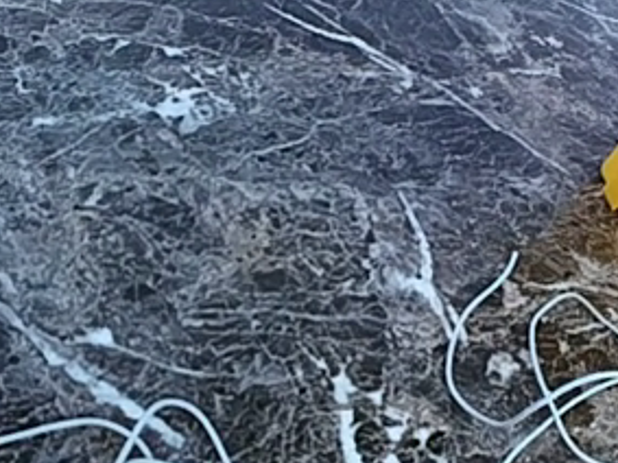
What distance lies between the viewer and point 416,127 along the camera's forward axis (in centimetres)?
33.8

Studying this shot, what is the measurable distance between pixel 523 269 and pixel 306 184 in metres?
0.10

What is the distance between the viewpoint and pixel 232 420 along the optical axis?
21.9 centimetres

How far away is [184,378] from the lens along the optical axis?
0.728ft

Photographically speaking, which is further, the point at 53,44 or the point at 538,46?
the point at 538,46

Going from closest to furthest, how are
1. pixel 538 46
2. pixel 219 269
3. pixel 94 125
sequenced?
pixel 219 269
pixel 94 125
pixel 538 46

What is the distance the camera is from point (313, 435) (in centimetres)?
22.6

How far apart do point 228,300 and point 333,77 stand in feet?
0.45

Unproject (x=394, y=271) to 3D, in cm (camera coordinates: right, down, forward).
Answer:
(3.2, 1.5, 27.8)

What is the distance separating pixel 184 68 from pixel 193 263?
0.332 feet

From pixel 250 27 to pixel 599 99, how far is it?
215 mm

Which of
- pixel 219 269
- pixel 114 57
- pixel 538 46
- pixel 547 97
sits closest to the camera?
pixel 219 269

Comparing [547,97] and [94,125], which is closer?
[94,125]

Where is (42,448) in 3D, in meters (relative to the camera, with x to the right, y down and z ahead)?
(-0.073, 0.061, 0.193)

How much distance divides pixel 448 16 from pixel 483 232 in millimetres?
162

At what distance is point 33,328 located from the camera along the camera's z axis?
214 mm

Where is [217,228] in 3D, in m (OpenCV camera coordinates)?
(-0.032, -0.001, 0.262)

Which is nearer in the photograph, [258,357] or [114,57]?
[258,357]

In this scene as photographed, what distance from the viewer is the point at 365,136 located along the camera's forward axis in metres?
0.32

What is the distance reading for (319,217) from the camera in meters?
0.28

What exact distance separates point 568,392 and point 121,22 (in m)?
0.24

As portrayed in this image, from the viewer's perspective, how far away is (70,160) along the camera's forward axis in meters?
0.26

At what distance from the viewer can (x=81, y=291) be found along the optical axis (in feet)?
0.75
